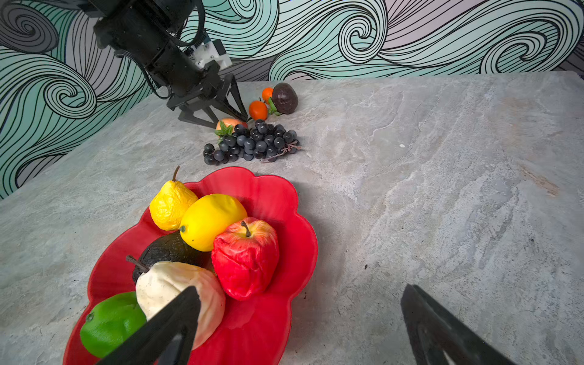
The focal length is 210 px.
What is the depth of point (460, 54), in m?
0.465
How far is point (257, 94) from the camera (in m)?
0.576
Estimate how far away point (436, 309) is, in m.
0.077
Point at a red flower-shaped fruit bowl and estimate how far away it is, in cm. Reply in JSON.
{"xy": [248, 338], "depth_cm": 19.8}
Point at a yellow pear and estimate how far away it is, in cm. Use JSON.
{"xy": [175, 198], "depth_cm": 25.3}
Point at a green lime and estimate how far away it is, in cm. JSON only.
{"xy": [116, 317], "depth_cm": 17.8}
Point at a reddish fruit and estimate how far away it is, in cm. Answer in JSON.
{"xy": [246, 251], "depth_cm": 19.2}
